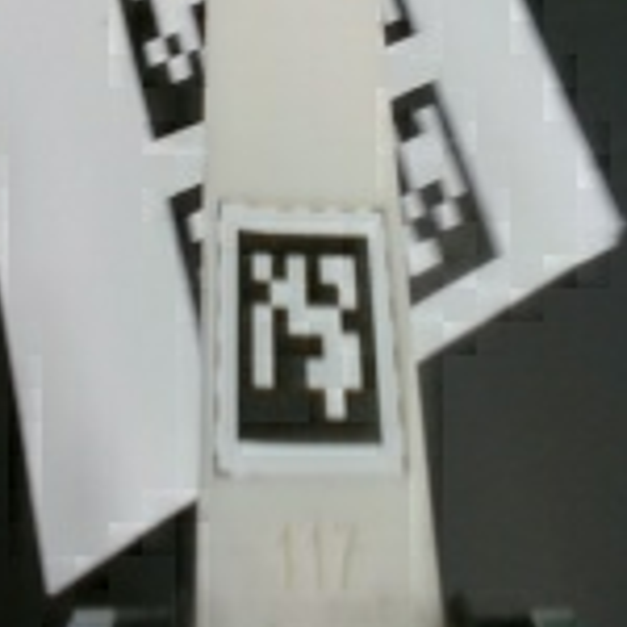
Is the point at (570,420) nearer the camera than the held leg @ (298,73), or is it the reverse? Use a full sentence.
Comparing the point at (570,420) with the held leg @ (298,73), the nearer to the camera is the held leg @ (298,73).
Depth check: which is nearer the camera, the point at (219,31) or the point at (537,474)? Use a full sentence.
In the depth comparison of the point at (219,31) and the point at (537,474), the closer one is the point at (219,31).
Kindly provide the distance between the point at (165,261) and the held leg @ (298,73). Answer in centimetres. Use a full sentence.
Measured point to point, the point at (165,261) and the held leg @ (298,73) are 11.0 cm apart.
